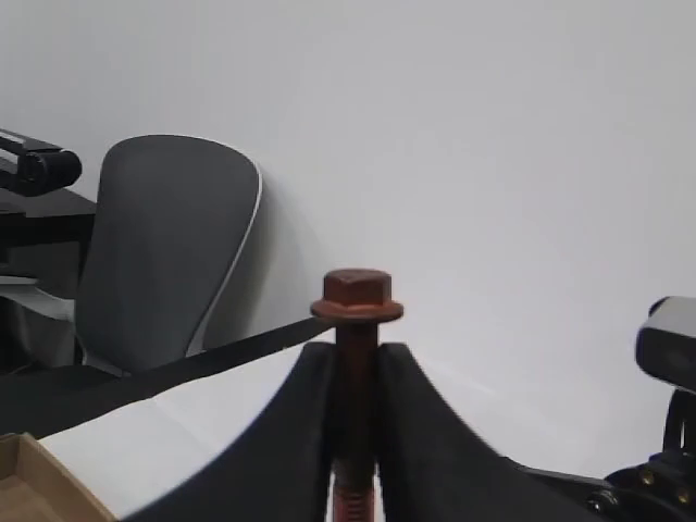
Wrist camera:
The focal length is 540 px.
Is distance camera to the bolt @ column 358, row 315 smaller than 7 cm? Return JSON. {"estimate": false}
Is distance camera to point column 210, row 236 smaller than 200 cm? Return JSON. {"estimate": true}
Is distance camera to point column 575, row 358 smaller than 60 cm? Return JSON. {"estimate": false}
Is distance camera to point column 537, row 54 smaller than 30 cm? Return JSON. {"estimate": false}
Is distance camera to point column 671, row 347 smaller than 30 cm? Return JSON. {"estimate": true}
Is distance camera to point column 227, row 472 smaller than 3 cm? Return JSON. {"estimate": false}
